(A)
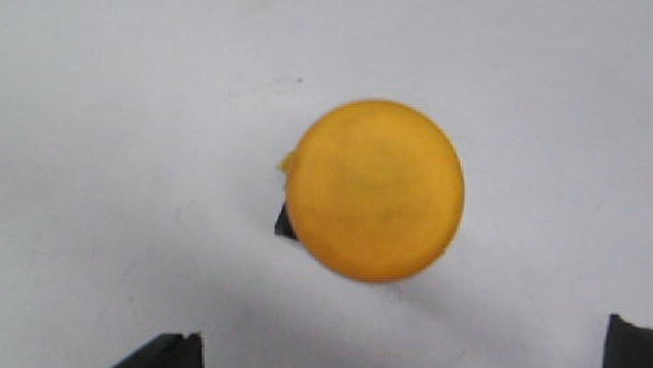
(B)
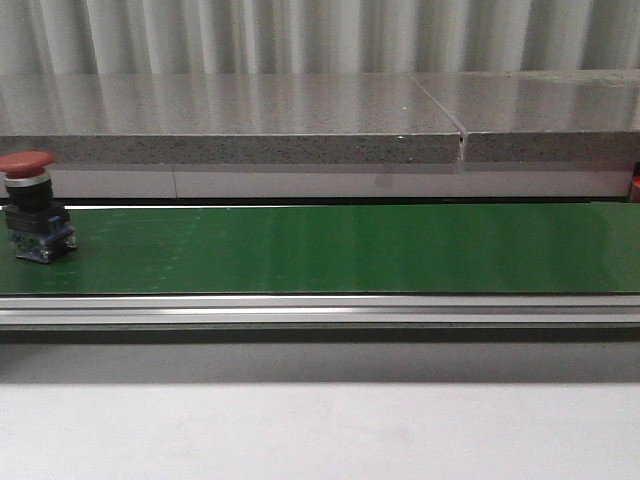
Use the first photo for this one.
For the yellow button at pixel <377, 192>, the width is 4 cm.
